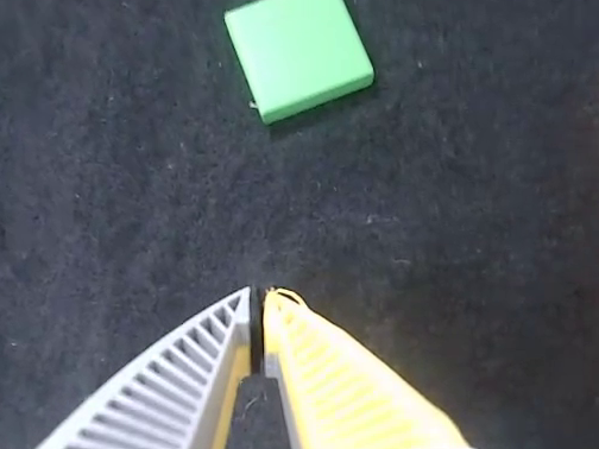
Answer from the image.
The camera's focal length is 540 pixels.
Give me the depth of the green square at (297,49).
6.2 in
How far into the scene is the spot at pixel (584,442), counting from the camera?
5.5 in
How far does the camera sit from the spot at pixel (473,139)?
6.1 in
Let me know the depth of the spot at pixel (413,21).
6.4 in
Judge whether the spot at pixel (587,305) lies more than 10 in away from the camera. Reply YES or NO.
NO
